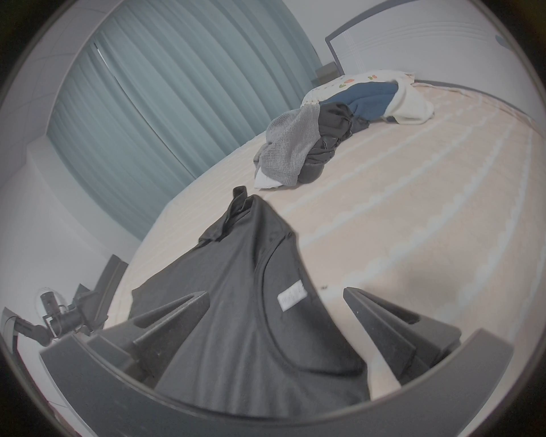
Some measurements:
Tell me the distance from the viewpoint to pixel <256, 244>.
Answer:
roughly 21.7 centimeters
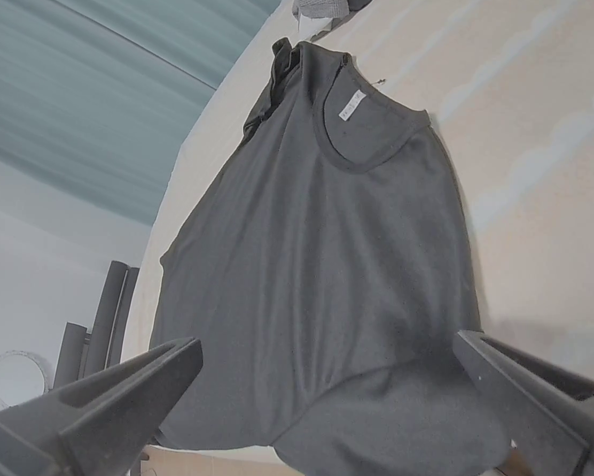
Tell me the distance from the viewpoint to pixel <415, 275>.
Answer:
roughly 13.9 centimeters
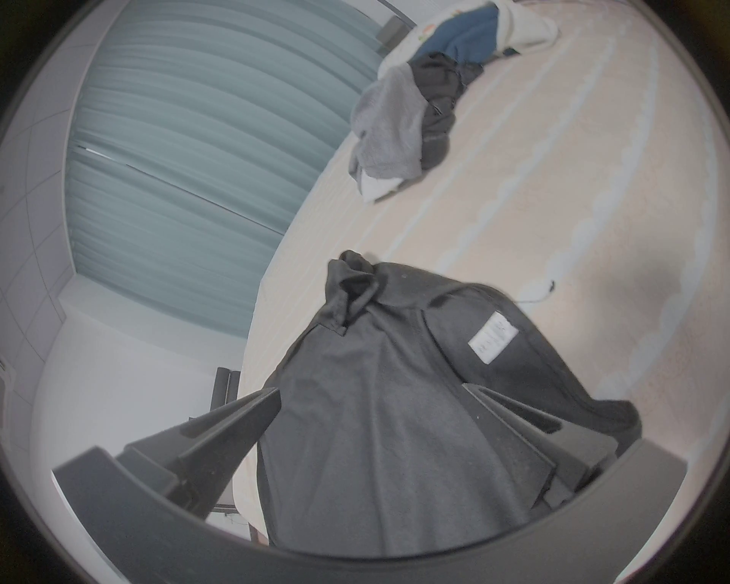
Tell me the distance from the viewpoint to pixel <424, 377>.
Answer:
roughly 14.4 centimeters
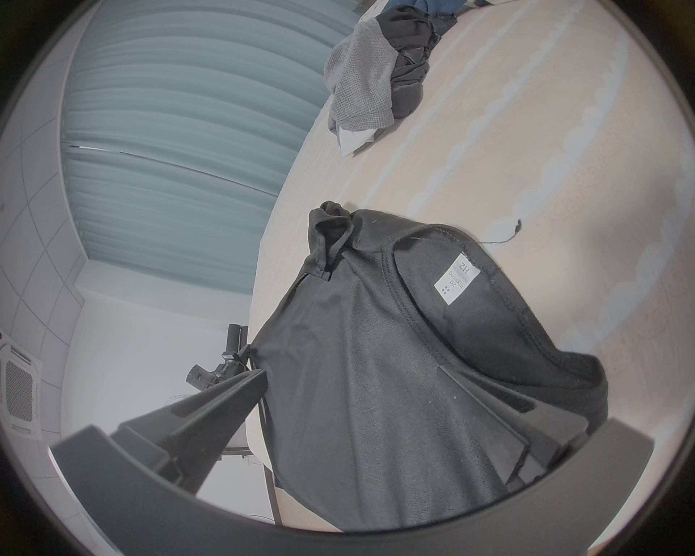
Tell me the distance from the viewpoint to pixel <235, 320>.
Answer:
roughly 226.4 centimeters
